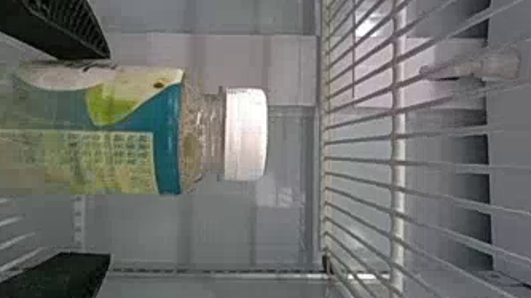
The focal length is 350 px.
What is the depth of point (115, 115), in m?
0.124
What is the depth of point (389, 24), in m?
0.397
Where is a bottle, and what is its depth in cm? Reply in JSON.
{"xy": [66, 128], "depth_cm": 12.3}
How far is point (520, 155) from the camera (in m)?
0.357
